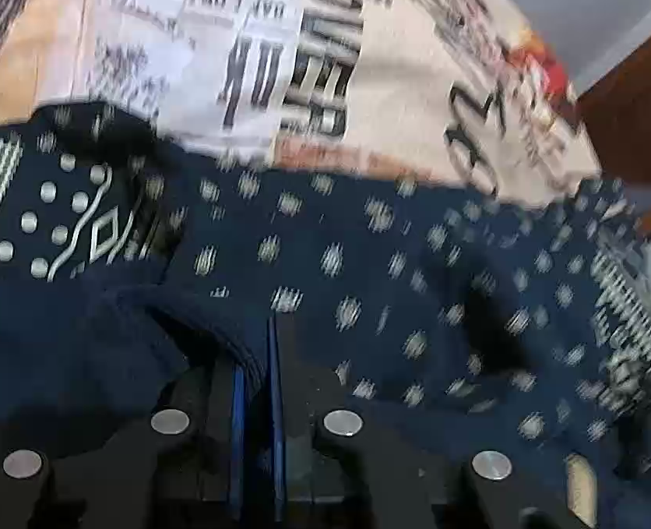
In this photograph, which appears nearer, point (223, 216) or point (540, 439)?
point (540, 439)

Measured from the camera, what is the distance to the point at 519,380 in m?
0.20

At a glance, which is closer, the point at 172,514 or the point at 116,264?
the point at 172,514

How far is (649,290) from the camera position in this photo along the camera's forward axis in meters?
0.31

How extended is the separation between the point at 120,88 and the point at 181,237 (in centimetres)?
11.2

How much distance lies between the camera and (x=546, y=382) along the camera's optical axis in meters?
0.20

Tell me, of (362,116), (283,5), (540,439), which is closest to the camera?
(540,439)

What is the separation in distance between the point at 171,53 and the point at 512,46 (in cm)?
40.7

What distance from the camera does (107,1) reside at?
23.3cm

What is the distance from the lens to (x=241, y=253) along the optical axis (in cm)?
20.0

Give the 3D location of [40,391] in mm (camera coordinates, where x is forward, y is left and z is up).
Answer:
(156, 106, -52)

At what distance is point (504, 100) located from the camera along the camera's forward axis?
1.201 ft

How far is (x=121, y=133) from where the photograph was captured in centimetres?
20.8

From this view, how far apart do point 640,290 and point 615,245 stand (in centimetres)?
4.1

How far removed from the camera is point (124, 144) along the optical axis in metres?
0.21

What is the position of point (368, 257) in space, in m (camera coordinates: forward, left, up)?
(0.217, -0.020, 0.003)

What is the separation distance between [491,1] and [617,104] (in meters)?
1.86

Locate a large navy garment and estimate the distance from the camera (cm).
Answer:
[336, 267], 21.0 cm
